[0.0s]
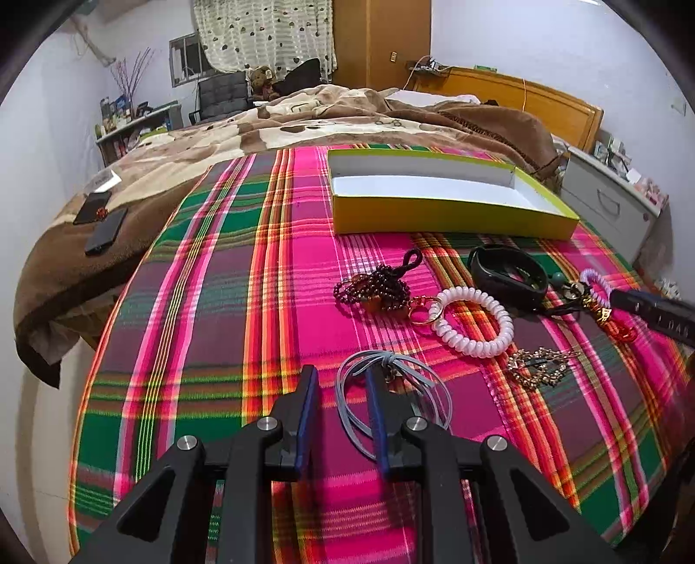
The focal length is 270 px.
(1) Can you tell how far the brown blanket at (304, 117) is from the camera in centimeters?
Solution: around 91.2 cm
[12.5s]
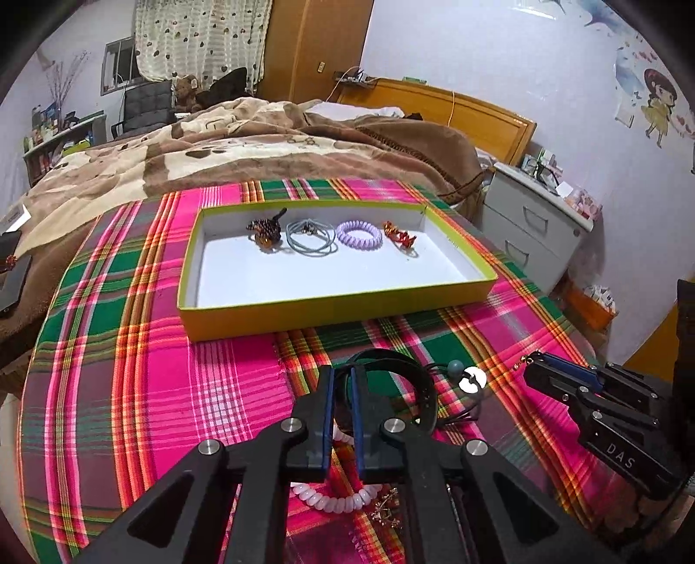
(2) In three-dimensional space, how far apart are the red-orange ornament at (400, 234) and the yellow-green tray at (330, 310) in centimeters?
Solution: around 16.1 cm
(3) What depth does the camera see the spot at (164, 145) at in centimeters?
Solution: around 65.5 cm
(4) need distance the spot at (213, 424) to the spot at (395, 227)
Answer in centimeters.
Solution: around 28.1 cm
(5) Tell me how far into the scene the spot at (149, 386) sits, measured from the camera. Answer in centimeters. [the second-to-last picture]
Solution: around 11.8 cm
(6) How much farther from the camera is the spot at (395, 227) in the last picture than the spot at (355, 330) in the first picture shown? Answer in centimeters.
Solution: 16.4 cm
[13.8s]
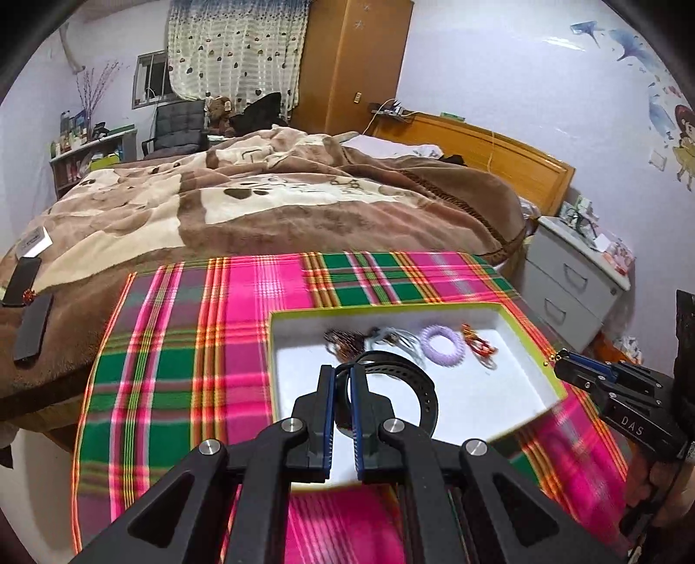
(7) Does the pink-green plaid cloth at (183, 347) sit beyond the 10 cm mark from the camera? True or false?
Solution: true
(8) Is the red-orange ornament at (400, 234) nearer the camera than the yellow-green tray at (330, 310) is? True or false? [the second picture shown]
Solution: false
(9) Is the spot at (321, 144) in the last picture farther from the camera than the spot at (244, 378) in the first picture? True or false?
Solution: true
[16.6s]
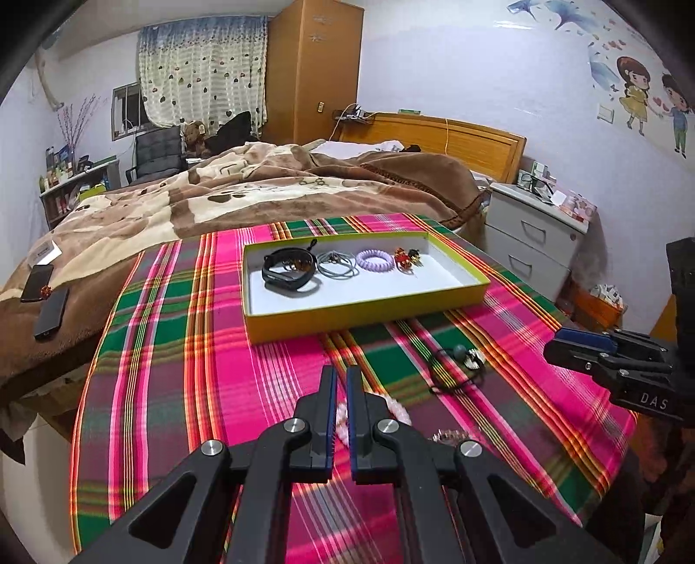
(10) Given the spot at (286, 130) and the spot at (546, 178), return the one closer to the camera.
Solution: the spot at (546, 178)
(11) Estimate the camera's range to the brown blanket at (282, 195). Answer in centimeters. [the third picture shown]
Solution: around 66.8 cm
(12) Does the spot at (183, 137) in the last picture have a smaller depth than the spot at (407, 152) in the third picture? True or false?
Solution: false
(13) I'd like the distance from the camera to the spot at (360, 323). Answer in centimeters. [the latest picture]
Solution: around 26.0 cm
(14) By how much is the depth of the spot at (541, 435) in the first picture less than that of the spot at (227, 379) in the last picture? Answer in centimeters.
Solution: 10.0 cm
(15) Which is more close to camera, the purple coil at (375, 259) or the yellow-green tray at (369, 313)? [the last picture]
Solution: the yellow-green tray
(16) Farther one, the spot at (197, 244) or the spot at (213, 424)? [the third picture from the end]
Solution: the spot at (197, 244)
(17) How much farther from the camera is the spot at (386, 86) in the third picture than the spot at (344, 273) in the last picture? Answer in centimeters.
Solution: 120.6 cm
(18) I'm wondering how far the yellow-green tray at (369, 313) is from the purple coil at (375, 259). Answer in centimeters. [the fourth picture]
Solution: around 14.5 cm
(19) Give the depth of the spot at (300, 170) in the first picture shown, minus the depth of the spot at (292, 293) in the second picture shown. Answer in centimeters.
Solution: 10.3 cm
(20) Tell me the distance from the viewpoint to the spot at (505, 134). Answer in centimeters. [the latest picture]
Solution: around 96.2 cm
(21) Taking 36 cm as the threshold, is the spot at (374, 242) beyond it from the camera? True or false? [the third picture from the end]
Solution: false
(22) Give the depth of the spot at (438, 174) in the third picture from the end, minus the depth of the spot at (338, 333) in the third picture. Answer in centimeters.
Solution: 48.5 cm
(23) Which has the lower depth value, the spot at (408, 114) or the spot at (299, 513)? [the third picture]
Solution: the spot at (299, 513)
